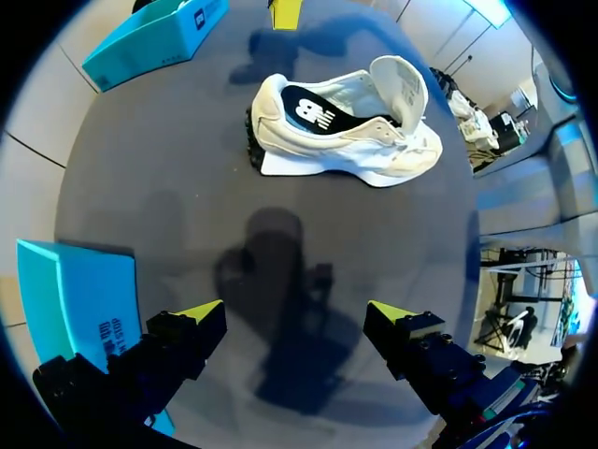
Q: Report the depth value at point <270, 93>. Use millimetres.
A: About 141 millimetres.
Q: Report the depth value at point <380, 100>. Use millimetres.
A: About 190 millimetres.
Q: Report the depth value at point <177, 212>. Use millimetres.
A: About 230 millimetres.
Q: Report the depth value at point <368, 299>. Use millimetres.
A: About 248 millimetres.
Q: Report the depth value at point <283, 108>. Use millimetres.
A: About 154 millimetres.
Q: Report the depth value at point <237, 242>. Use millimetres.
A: About 237 millimetres.
